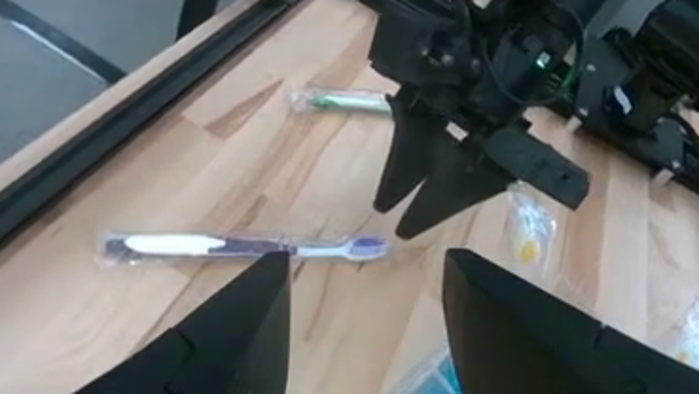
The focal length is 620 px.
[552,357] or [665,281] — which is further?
[665,281]

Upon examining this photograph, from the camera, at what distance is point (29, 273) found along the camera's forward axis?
337mm

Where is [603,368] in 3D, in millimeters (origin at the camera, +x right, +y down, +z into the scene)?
(27, 18, 67)

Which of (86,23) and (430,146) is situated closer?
(430,146)

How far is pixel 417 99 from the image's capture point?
1.301 ft

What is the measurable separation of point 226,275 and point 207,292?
0.72 inches

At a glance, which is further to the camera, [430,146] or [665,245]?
[665,245]

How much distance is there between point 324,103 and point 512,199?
7.25 inches

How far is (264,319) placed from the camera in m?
0.078

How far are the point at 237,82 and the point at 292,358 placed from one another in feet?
0.812

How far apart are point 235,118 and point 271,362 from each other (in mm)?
416

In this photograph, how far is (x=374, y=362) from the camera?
0.386 metres

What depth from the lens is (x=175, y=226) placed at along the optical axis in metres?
0.395

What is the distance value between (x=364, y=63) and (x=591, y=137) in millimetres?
260

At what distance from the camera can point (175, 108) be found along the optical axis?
0.463 metres

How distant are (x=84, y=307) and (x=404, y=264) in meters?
0.218

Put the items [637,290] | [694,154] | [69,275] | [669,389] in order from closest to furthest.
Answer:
[669,389] < [69,275] < [637,290] < [694,154]

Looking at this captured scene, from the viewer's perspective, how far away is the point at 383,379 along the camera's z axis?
0.380 meters

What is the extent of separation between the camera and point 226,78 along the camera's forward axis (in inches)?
20.03

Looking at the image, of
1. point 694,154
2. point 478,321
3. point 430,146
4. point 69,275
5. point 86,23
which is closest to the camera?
point 478,321

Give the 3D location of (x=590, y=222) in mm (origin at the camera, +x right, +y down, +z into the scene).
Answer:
(215, 22, 564)

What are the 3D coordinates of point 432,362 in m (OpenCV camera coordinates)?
(0.053, 0.106, 0.402)

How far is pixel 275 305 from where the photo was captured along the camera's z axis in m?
0.084
